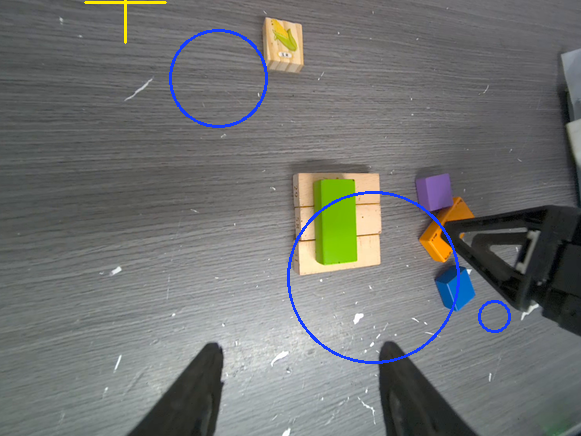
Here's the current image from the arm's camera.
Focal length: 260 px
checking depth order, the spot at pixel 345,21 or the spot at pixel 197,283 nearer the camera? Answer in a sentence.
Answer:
Of the spot at pixel 345,21 and the spot at pixel 197,283, the one in front from the camera's view is the spot at pixel 197,283.
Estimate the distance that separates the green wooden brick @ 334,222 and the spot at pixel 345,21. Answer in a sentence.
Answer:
A straight line from the green wooden brick @ 334,222 to the spot at pixel 345,21 would be 17.2 cm long.
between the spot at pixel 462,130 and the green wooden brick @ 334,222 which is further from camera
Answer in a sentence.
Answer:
Seen from the camera, of the spot at pixel 462,130 and the green wooden brick @ 334,222 the further one is the spot at pixel 462,130.
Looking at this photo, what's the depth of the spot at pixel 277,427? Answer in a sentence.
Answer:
The image puts the spot at pixel 277,427 at a depth of 21.5 cm.
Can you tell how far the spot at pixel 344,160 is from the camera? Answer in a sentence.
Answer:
From the look of it, the spot at pixel 344,160 is 23.1 cm from the camera.
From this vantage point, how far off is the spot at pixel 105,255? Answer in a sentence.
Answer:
From the lens, the spot at pixel 105,255 is about 17.8 cm away.
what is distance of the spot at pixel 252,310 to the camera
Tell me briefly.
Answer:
The spot at pixel 252,310 sits 20.8 cm from the camera.
